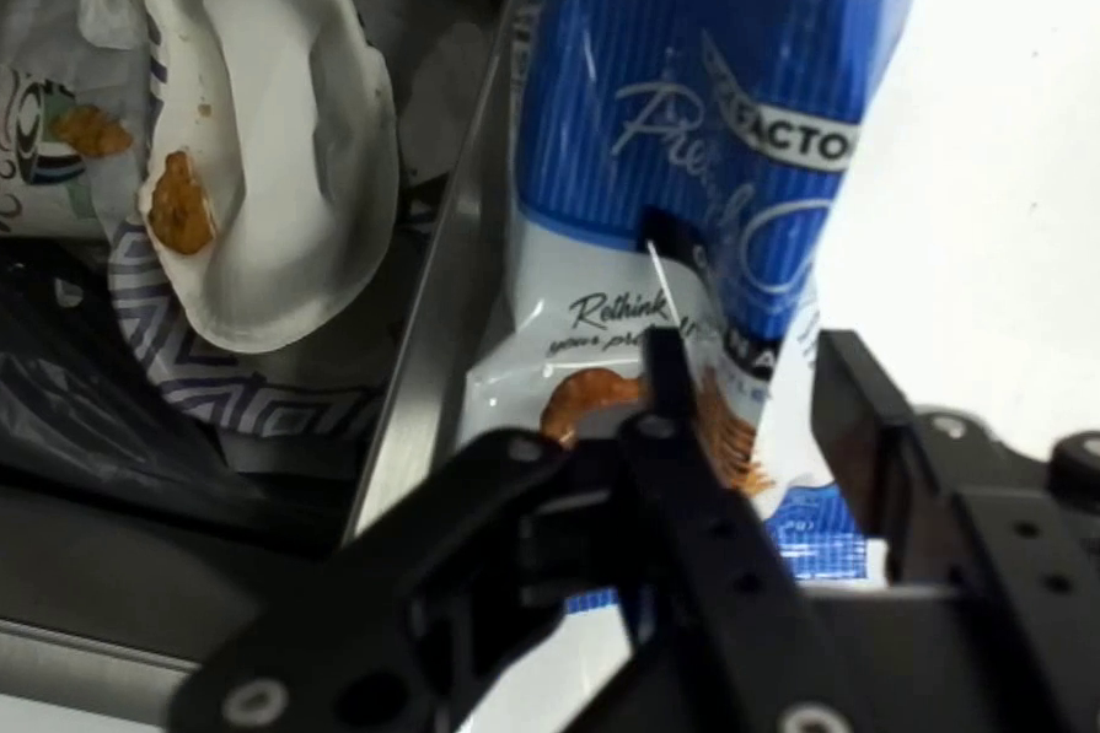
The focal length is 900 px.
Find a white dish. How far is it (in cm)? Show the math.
Pixel: (269, 75)
Endpoints: (156, 121), (395, 124)
Apparent size = √((395 - 156)² + (124 - 121)²) = 239 px
Actual size ≈ 9.5 cm
Distance = focal length × actual size / apparent size = 900 × 9.5 / 239 = 35.8 cm
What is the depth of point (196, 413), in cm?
40.7
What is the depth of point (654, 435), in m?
0.13
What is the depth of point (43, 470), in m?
0.39
